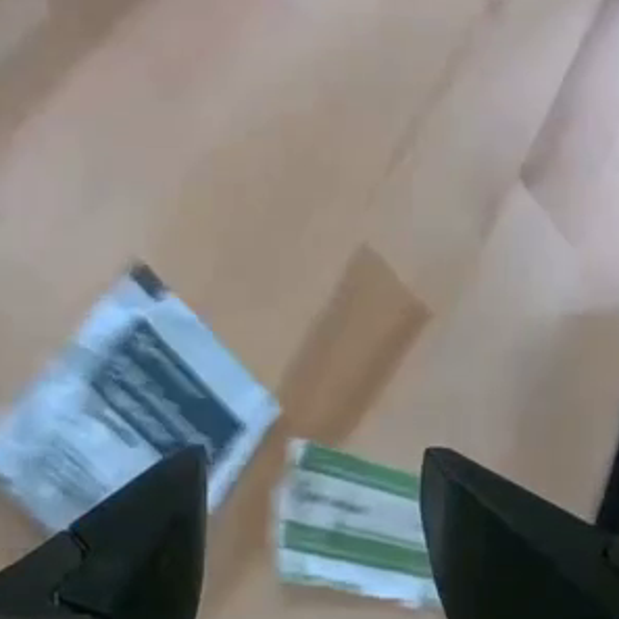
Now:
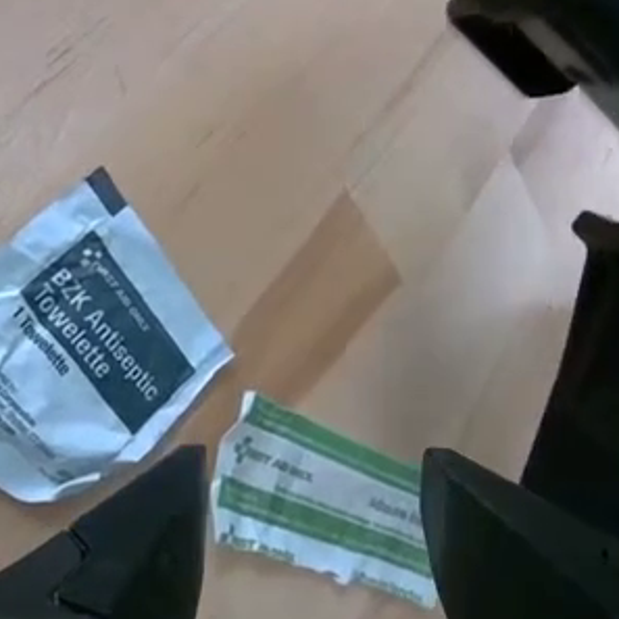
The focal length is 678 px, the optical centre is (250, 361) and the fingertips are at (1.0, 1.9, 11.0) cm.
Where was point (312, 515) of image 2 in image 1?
[372, 547]
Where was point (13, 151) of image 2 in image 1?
[64, 259]
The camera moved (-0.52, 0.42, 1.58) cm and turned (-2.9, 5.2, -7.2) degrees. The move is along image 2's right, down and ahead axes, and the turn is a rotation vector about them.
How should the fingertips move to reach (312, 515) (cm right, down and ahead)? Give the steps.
In image 1: (372, 547)
Lens distortion: small
With the camera's turn undone = (372, 547) rotated by (2.9, -5.2, 7.2) degrees = (287, 519)
Disparity in x = 287 - 312 = -25 px
Pixels from centre = 287 - 250 = 37 px
Depth = (focal length * move right - pixels from centre * move ahead) / disparity = (678 * (-0.52) - 37 * 1.58) / (-25) = (-352.56 - 58.46) / (-25) = -411.02 / (-25) = 16.4 cm
Right of the camera = (x - centre x) * depth / focal length = (312 - 250) * 16.4 / 678 = 1.5 cm
Down from the camera = (y - centre y) * depth / focal length = (515 - 361) * 16.4 / 678 = 3.7 cm
Offset = (right, down, depth) - fingertips = (1.5, 3.7, 16.4) - (1.0, 1.9, 11.0) = (0.5, 1.8, 5.4) cm
Would closing now pinch that exact spot? no
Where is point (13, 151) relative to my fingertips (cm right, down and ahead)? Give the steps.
In image 1: (64, 259)
Lens distortion: small
With the camera's turn undone = (64, 259) rotated by (2.9, -5.2, 7.2) degrees = (11, 193)
Disparity in y = 193 - 151 = 42 px
Pixels from centre = 193 - 361 = -168 px
Depth = (focal length * move down - pixels from centre * move ahead) / disparity = (678 * 0.42 - (-168) * 1.58) / 42 = (284.76 - (-265.44)) / 42 = 550.2 / 42 = 13.1 cm
Right of the camera = (x - centre x) * depth / focal length = (13 - 250) * 13.1 / 678 = -4.6 cm
Down from the camera = (y - centre y) * depth / focal length = (151 - 361) * 13.1 / 678 = -4.1 cm
Offset = (right, down, depth) - fingertips = (-4.6, -4.1, 13.1) - (1.0, 1.9, 11.0) = (-5.6, -6.0, 2.1) cm
Would closing now pinch that exact spot? no
